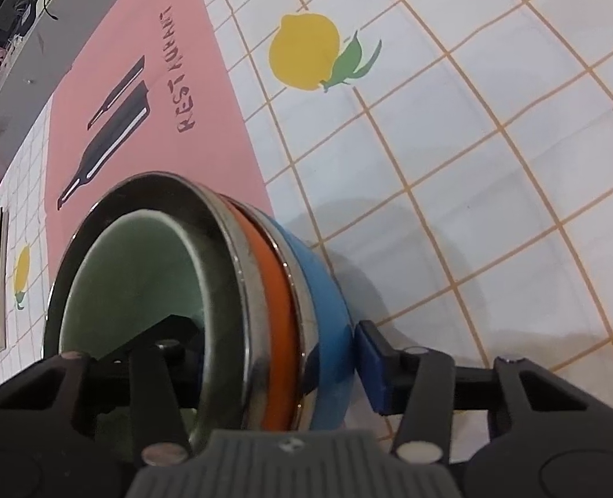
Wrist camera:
I'm wondering how far pixel (2, 368) is from pixel (20, 32).
a: 1.34 m b: 2.72 m
Answer: a
How far away from the viewer does pixel (353, 204) sit?
a: 0.42 m b: 0.19 m
Answer: b
Camera distance of pixel (415, 1)?
a: 0.19 m b: 0.31 m c: 0.11 m
Answer: a
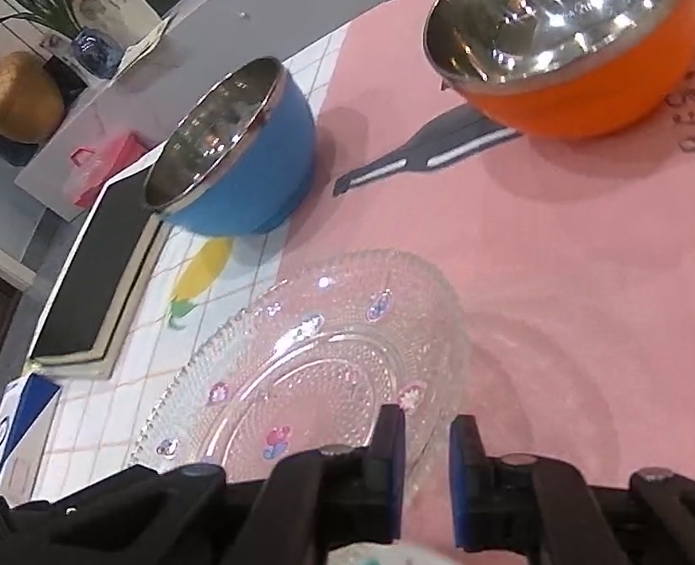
I'm wondering how far pixel (351, 151) is from pixel (48, 89).
a: 1.05 m b: 1.97 m c: 3.70 m d: 6.94 m
Answer: b
How far away from the viewer does pixel (390, 146) sit?
a: 0.09 m b: 0.17 m c: 0.72 m d: 0.35 m
Answer: d
Camera distance of pixel (144, 23)?
a: 0.95 m b: 1.73 m
Answer: b
